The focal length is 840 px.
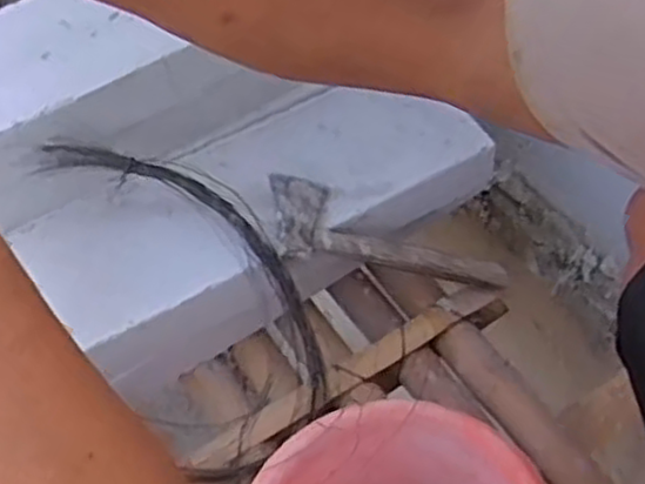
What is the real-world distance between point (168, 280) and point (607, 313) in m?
0.65

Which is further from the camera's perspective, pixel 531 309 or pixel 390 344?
pixel 531 309

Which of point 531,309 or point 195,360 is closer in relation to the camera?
point 195,360

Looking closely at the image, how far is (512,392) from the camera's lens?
1.03 metres

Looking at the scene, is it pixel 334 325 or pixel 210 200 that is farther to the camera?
pixel 334 325

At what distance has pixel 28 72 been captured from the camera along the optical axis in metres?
0.97

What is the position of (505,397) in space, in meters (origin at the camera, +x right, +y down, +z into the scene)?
(0.227, 0.193, 1.027)

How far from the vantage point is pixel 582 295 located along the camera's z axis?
1248 millimetres

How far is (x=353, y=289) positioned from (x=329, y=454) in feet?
1.25

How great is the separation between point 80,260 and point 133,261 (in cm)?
5.9

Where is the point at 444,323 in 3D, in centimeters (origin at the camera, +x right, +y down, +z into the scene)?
(15.5, 10.4, 105.8)

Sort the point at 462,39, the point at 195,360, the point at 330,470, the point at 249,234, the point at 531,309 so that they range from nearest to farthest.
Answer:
the point at 462,39, the point at 330,470, the point at 249,234, the point at 195,360, the point at 531,309

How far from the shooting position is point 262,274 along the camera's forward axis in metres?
0.98

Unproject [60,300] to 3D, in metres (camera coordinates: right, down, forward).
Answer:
(-0.292, 0.065, 0.957)

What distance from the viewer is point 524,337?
1.39 m

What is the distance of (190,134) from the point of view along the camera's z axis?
1.04m

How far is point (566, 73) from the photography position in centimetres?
30.8

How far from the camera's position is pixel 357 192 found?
3.354 feet

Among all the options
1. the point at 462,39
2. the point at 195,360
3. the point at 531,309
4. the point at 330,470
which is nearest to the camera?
the point at 462,39

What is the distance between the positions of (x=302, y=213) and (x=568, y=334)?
23.38 inches

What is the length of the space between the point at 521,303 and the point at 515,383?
350mm

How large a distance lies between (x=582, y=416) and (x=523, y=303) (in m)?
0.32

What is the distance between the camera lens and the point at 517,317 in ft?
4.53
